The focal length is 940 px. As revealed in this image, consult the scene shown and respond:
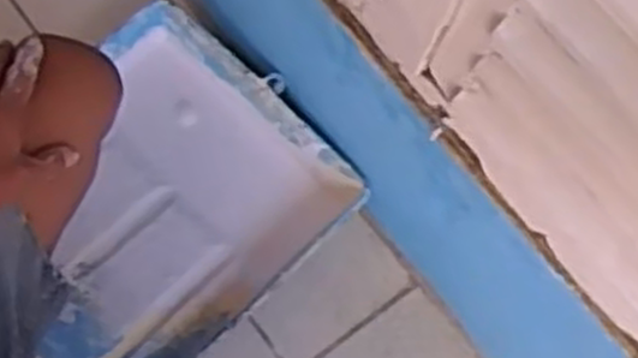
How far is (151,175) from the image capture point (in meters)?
0.94

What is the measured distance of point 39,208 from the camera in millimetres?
696

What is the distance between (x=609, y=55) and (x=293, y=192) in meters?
0.45

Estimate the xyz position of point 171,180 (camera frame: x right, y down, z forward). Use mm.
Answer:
(-148, 2, 939)

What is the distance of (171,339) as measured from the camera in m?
0.87

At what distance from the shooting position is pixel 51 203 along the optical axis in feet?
2.32

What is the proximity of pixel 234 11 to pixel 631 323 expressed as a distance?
56.1 cm

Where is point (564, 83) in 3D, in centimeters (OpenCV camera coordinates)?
(14.3, -5.5, 56.9)

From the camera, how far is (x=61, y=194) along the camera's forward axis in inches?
28.19

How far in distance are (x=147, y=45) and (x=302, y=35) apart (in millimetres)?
164

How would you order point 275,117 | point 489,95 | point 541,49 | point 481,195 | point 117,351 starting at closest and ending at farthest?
point 541,49
point 489,95
point 481,195
point 117,351
point 275,117

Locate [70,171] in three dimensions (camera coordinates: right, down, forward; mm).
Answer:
(-192, -6, 719)

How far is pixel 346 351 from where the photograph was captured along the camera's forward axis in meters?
0.92

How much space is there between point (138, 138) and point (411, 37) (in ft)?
1.20

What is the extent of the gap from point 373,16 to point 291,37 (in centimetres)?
30.4

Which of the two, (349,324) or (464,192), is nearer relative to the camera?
(464,192)

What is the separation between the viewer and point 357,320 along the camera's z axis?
92.4 cm

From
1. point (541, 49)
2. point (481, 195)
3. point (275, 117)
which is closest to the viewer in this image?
point (541, 49)

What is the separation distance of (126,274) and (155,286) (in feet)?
0.10

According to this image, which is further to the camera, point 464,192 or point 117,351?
point 117,351

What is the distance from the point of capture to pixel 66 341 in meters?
0.85

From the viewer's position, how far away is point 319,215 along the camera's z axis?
0.92 m

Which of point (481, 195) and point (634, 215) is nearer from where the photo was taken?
point (634, 215)
